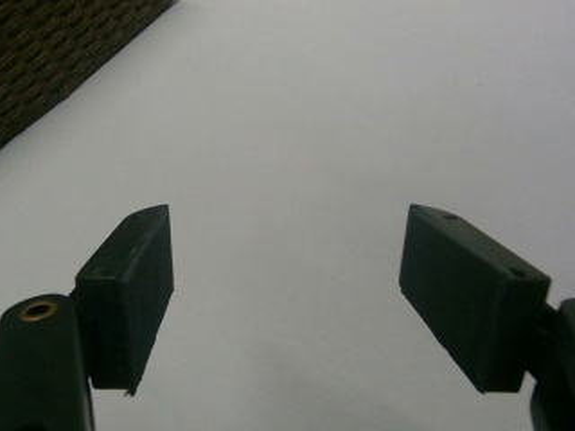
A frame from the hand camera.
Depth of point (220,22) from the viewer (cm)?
~38.9 cm
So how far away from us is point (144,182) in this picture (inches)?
~10.8 in
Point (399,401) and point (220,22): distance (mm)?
~371 mm
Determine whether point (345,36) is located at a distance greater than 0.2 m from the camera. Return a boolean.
True
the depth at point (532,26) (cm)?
~29.2 cm
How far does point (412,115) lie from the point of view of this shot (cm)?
~26.2 cm
